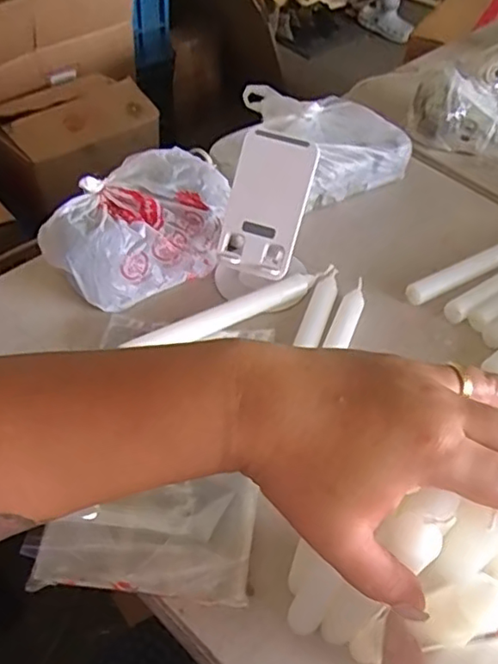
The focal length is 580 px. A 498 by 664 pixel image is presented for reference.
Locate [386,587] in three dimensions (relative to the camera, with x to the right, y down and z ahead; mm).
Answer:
(55, 102, 218)

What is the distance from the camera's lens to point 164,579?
38.9 centimetres

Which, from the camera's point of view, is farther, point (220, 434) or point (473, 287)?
point (473, 287)

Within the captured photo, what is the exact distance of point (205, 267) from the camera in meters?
0.603

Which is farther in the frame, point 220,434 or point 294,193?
point 294,193

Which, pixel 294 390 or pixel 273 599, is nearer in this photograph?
pixel 294 390

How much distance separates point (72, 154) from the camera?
1497 millimetres

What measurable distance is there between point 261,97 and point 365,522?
67.2cm

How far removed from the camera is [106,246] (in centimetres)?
53.5

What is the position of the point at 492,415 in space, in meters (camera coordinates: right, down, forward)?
(0.095, 0.033, 0.225)

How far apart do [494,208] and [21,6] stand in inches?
55.06

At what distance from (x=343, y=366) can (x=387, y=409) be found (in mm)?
28

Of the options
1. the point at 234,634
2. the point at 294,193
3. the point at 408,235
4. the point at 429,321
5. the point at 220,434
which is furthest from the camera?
the point at 408,235

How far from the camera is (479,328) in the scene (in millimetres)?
572

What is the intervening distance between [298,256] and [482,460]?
0.431 metres

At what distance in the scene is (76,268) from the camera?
53.3 cm

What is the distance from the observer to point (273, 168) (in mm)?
537

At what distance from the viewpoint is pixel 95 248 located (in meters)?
0.532

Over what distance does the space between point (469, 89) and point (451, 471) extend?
0.702 metres

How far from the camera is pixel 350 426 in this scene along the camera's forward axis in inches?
8.36

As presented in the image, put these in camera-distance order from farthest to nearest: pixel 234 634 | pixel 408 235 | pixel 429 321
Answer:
pixel 408 235, pixel 429 321, pixel 234 634

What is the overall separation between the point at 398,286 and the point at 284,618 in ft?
1.189

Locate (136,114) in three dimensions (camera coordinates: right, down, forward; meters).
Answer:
(-0.295, -0.555, 1.600)
